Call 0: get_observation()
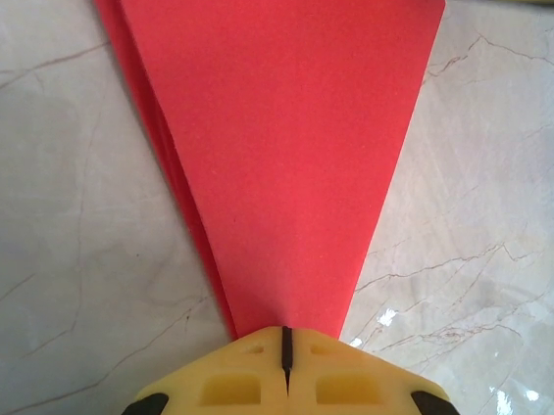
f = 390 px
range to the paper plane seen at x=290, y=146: 9 cm
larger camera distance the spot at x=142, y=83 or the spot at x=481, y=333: the spot at x=481, y=333
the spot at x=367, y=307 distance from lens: 11 cm
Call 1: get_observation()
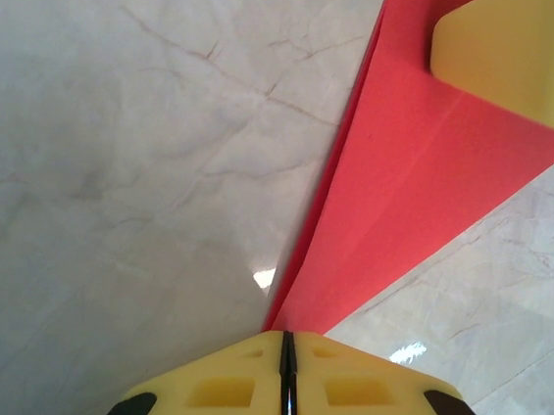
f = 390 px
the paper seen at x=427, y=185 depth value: 11 cm
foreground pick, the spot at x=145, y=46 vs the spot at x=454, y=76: the spot at x=145, y=46
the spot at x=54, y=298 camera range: 7 cm
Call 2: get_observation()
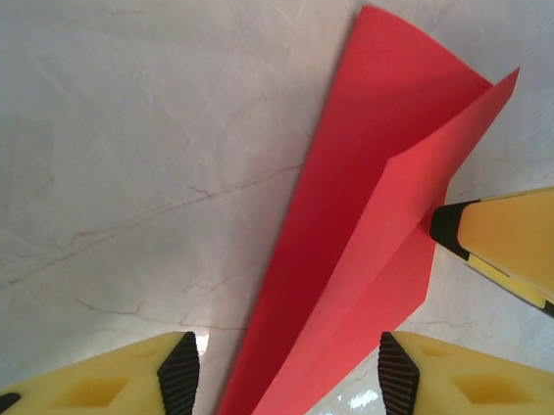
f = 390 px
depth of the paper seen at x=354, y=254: 13 cm
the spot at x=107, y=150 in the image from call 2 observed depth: 10 cm
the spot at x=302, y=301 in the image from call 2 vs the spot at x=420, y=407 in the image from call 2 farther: the spot at x=302, y=301 in the image from call 2
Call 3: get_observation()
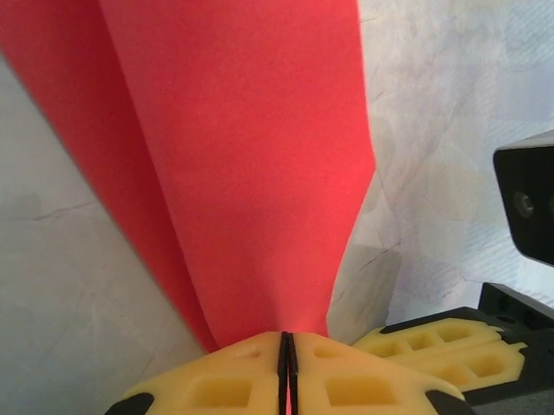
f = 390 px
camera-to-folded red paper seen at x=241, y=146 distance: 8 cm
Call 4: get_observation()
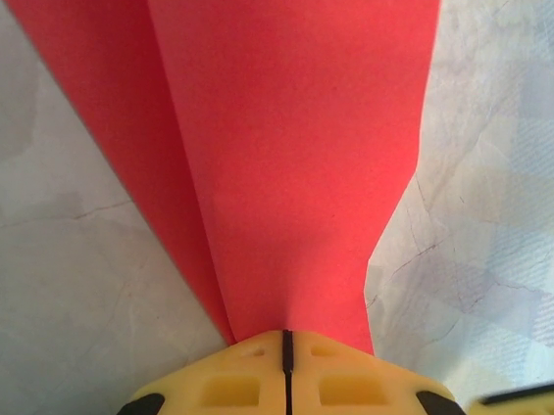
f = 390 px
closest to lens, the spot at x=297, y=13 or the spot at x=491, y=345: the spot at x=297, y=13
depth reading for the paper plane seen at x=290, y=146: 8 cm
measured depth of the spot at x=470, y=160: 14 cm
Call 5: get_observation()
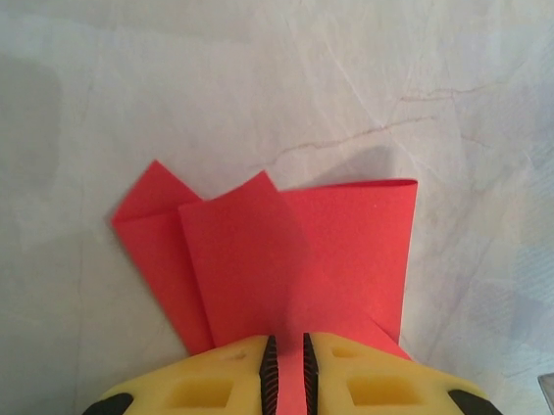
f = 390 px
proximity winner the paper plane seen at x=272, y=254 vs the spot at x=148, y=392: the spot at x=148, y=392
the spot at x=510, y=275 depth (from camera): 19 cm
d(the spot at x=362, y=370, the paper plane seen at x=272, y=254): 3 cm
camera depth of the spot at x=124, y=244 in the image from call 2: 11 cm
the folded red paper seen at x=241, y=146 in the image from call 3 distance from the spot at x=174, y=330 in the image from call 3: 4 cm
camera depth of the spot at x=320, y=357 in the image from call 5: 7 cm
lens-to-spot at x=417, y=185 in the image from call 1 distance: 11 cm
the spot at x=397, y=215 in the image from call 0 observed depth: 12 cm
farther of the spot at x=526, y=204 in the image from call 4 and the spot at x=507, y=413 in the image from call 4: the spot at x=526, y=204 in the image from call 4
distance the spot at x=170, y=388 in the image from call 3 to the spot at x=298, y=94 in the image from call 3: 7 cm
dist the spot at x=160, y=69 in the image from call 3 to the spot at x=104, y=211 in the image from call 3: 3 cm
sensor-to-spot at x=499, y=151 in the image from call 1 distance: 13 cm
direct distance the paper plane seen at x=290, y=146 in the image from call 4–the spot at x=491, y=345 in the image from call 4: 21 cm
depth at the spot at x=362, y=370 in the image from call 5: 7 cm
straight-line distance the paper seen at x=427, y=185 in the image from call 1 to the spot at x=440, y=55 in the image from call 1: 4 cm
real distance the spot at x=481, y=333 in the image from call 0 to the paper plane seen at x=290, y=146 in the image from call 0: 13 cm
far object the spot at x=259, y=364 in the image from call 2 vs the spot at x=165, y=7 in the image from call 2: the spot at x=259, y=364 in the image from call 2
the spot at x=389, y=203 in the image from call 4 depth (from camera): 11 cm
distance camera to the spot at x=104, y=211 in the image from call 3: 7 cm
